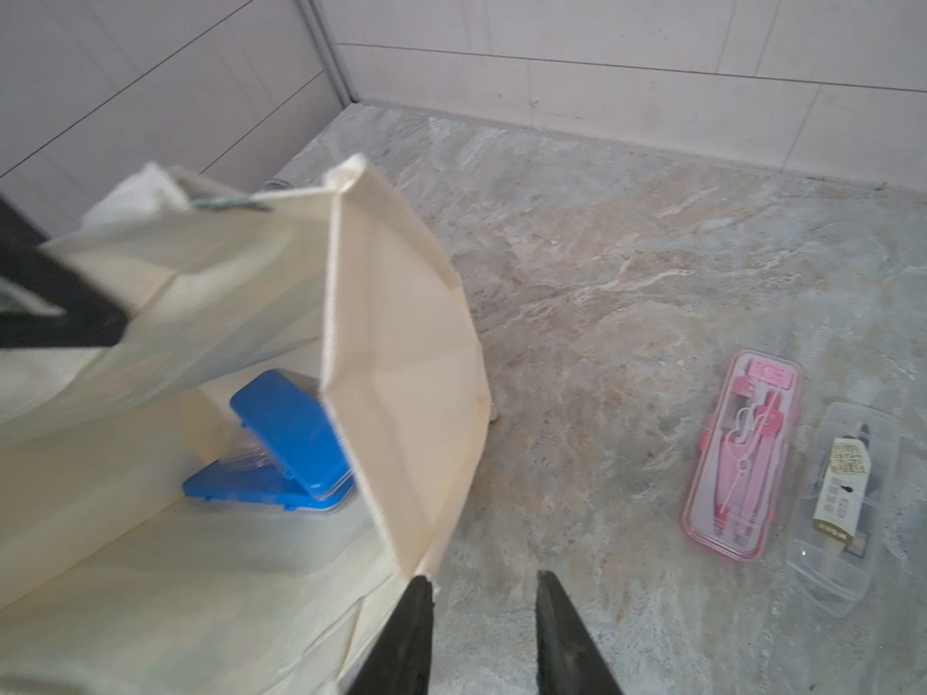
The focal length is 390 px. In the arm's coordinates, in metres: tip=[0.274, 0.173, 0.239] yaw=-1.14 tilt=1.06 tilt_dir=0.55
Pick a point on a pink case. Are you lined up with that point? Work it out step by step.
Pink case: at (745, 458)
Where the gripper would land if lowered straight down: (543, 625)
Offset right in the picture ≈ 0.167 m
Offset up in the picture ≈ 0.104 m
Picture right, in the arm's axes = (cos(yaw), sin(yaw)) = (cos(-1.14), sin(-1.14)) = (0.418, -0.909)
Picture up, in the arm's axes = (-sin(yaw), cos(yaw)) = (0.909, 0.418)
Move = offset right × picture right + offset up × picture up = 0.167 × (0.418, -0.909) + 0.104 × (0.909, 0.418) = (0.164, -0.108) m
Goal = tip + move = (0.274, 0.173) + (0.164, -0.108) = (0.438, 0.065) m
Length of the move = √(0.164² + (-0.108)²) = 0.196 m
Lined up (within 0.02 m)? 0.196 ≥ 0.02, so no
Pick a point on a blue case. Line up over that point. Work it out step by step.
Blue case: at (294, 433)
Where the gripper would land if lowered straight down: (543, 625)
Offset right in the picture ≈ -0.182 m
Offset up in the picture ≈ 0.117 m
Picture right, in the arm's axes = (cos(yaw), sin(yaw)) = (cos(-1.14), sin(-1.14)) = (0.418, -0.909)
Picture up, in the arm's axes = (-sin(yaw), cos(yaw)) = (0.909, 0.418)
Move = offset right × picture right + offset up × picture up = -0.182 × (0.418, -0.909) + 0.117 × (0.909, 0.418) = (0.030, 0.214) m
Goal = tip + move = (0.274, 0.173) + (0.030, 0.214) = (0.304, 0.387) m
Length of the move = √(0.030² + 0.214²) = 0.216 m
Lined up before the move (within 0.02 m)? 0.216 ≥ 0.02, so no
